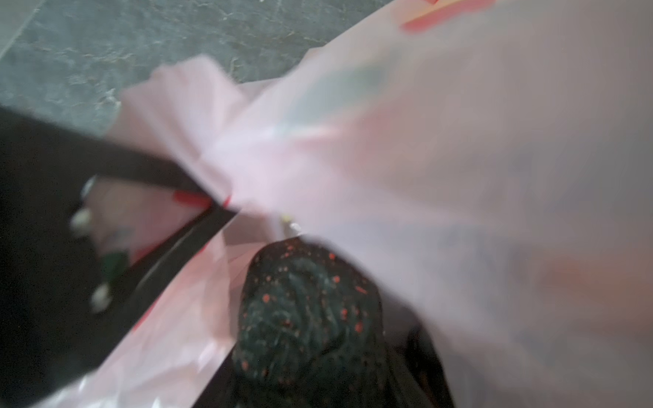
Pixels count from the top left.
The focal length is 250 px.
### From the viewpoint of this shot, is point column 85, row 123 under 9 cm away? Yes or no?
No

